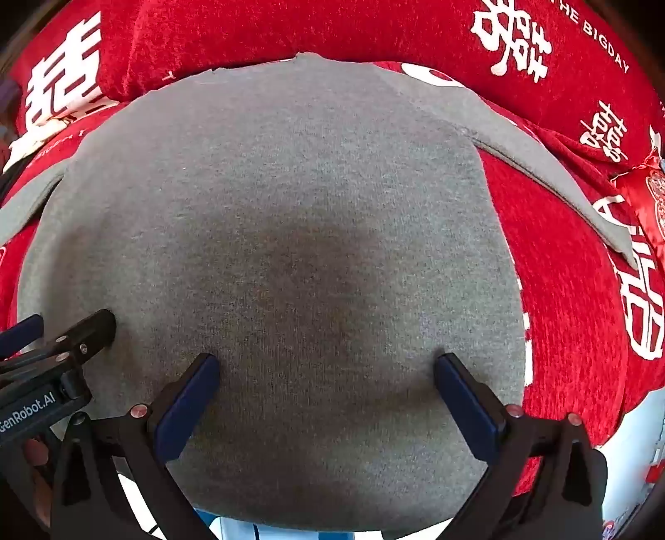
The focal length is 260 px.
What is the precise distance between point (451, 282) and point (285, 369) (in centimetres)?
9.0

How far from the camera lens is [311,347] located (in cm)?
10.6

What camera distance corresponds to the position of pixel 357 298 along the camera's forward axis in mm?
114

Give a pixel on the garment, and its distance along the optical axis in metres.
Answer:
(290, 216), 0.129 metres

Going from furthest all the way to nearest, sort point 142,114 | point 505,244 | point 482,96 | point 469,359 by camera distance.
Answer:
point 482,96
point 142,114
point 505,244
point 469,359

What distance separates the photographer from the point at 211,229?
0.126 m

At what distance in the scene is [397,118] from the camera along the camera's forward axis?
16.9 centimetres

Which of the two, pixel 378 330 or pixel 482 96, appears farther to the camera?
pixel 482 96

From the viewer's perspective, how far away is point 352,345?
107mm

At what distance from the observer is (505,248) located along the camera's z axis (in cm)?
12.7

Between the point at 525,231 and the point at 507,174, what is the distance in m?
0.065

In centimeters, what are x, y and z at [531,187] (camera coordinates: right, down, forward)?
(18.7, -8.7, 16.5)

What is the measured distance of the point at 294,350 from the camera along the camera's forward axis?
10.6cm

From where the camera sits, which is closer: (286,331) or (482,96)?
(286,331)

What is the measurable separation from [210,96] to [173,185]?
0.128 metres

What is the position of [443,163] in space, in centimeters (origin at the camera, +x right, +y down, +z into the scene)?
(8.1, -8.2, 15.0)

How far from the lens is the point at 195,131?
0.158m

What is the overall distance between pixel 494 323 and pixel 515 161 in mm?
173
